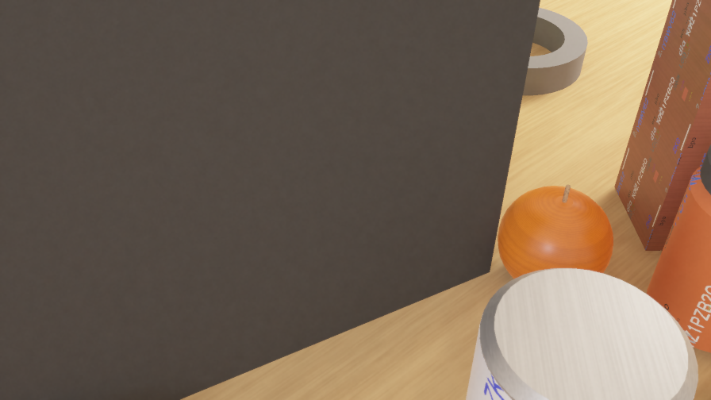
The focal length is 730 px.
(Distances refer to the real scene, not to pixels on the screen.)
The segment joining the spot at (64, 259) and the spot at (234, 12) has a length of 11.0 centimetres.
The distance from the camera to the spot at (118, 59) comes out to 23.3 centimetres.
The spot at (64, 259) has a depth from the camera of 26.8 centimetres.
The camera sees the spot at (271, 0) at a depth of 24.7 centimetres.
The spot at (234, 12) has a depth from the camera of 24.3 centimetres.
